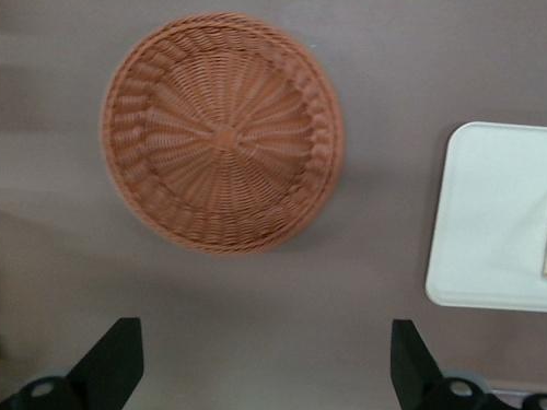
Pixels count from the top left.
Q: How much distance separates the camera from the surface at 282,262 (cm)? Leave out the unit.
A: 61.3
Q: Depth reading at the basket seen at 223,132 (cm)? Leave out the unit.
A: 55.2
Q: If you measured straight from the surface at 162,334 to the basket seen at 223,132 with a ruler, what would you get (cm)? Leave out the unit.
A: 32.5
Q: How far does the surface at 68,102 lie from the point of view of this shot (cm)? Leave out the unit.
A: 56.9
